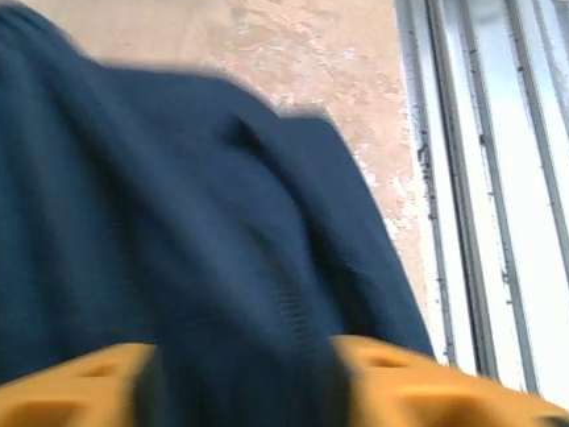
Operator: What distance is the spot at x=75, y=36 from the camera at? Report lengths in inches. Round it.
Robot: 13 inches.
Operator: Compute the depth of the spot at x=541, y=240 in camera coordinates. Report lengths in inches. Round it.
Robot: 11 inches.
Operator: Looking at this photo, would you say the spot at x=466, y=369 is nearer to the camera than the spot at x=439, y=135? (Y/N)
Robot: Y.
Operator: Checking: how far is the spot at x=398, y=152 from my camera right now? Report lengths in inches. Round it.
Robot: 12 inches.
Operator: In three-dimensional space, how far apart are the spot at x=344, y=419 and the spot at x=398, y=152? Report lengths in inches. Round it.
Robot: 9 inches.
